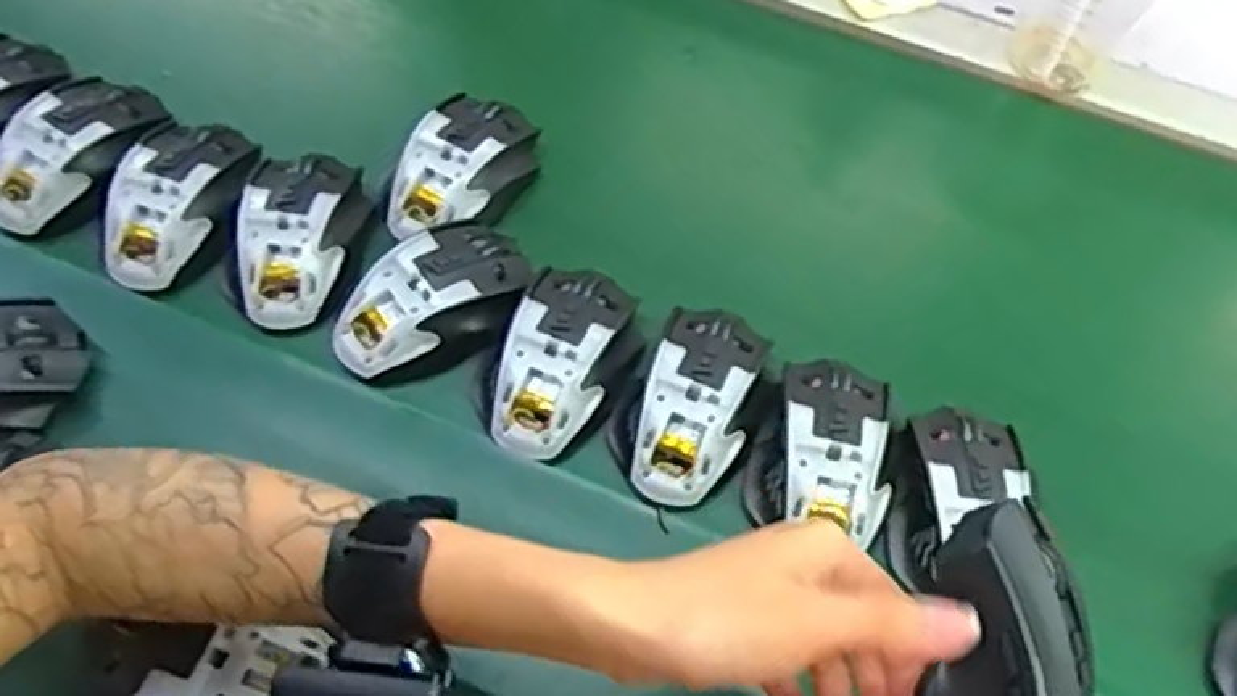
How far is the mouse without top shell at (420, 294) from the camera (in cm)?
56.3
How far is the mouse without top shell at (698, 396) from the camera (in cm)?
53.9
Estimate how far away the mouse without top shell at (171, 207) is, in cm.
58.9
